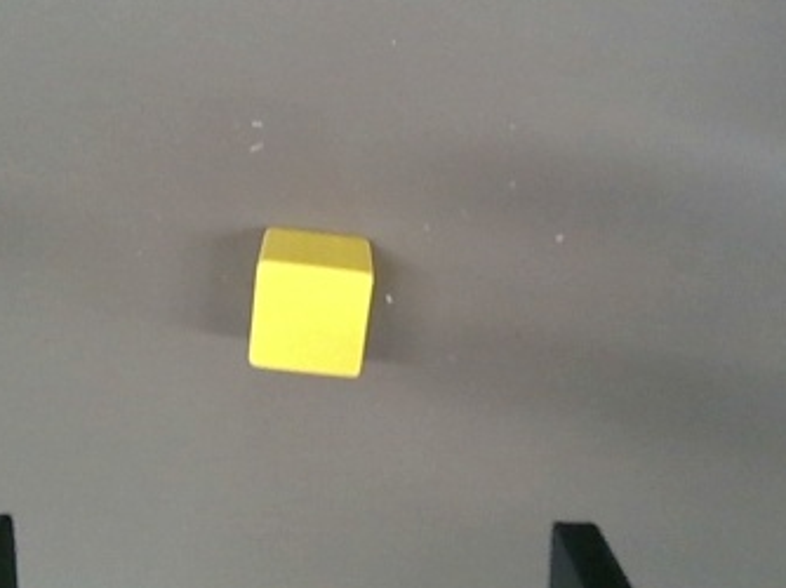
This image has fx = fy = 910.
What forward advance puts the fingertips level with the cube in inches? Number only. 9.0
